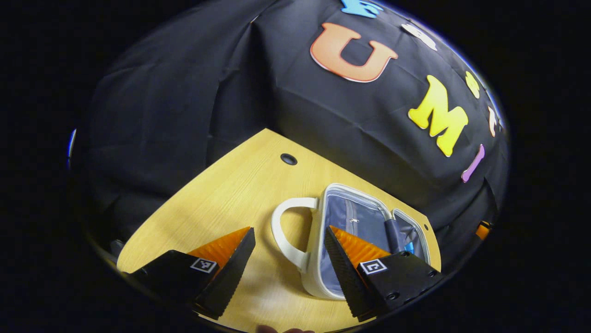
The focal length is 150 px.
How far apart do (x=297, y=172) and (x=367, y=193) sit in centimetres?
29.6

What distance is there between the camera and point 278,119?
514 mm

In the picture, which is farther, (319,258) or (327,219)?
(327,219)

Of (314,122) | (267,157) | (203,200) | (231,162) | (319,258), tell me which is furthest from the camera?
(314,122)

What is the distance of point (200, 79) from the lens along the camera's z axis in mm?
336

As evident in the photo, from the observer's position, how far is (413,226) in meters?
0.33

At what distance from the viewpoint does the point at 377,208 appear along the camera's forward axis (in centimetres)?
32.4

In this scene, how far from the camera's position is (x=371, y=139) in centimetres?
48.3

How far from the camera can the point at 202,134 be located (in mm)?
492

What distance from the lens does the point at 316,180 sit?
1.350 ft

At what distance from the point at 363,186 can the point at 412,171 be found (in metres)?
0.26

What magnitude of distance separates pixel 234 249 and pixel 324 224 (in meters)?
0.15

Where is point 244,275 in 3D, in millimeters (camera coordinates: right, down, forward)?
(-67, 164, 142)

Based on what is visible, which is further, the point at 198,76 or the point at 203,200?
the point at 198,76

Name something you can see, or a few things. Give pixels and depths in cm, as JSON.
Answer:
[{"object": "suitcase", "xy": [351, 217], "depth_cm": 26.5}, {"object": "yellow wooden table", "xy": [221, 199], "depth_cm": 22.9}]

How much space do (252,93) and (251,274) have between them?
58.4 cm

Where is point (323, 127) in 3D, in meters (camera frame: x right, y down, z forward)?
(0.106, -0.167, 0.497)

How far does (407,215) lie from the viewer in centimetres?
33.6
